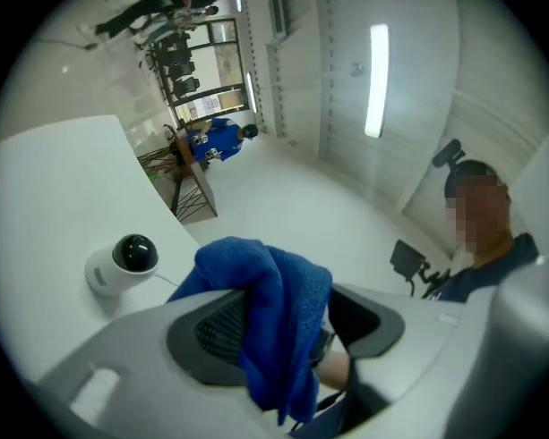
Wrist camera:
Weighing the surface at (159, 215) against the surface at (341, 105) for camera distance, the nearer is the surface at (159, 215).
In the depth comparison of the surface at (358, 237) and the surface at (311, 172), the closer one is the surface at (358, 237).
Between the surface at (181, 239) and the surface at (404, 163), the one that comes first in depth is the surface at (181, 239).
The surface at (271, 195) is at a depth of 69 inches.
